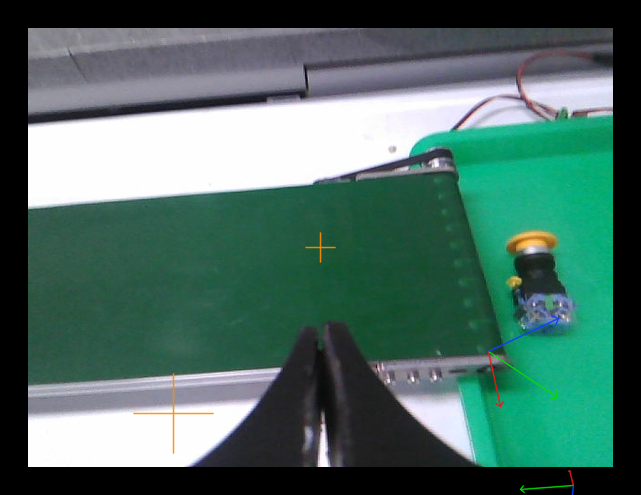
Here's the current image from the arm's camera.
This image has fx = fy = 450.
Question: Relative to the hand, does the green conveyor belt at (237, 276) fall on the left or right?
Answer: Left

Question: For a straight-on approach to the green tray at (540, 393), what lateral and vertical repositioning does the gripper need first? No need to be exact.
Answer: Right: 0.14 m; down: 0.13 m

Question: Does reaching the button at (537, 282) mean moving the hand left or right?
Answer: Right

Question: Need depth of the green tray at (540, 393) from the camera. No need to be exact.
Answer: 0.30 m

